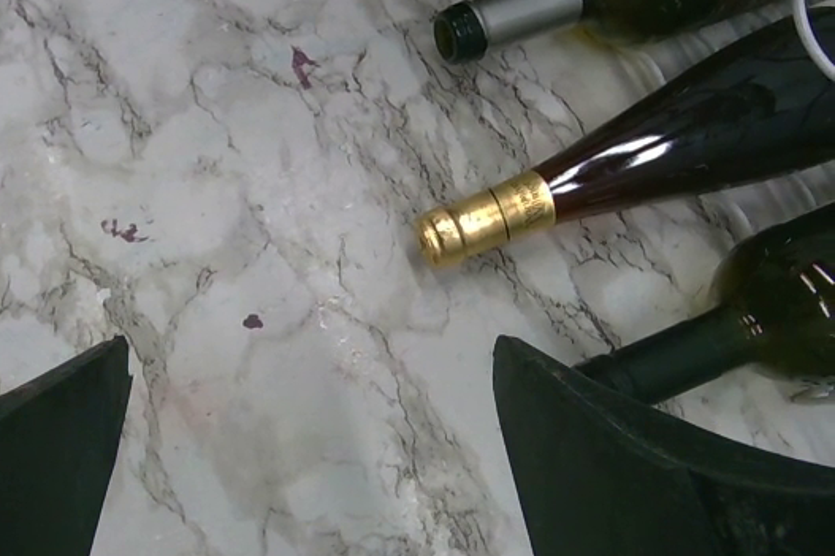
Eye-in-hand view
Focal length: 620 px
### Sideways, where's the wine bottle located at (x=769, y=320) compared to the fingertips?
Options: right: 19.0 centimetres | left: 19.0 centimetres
right: 19.0 centimetres

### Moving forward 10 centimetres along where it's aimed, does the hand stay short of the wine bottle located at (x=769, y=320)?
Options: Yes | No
No

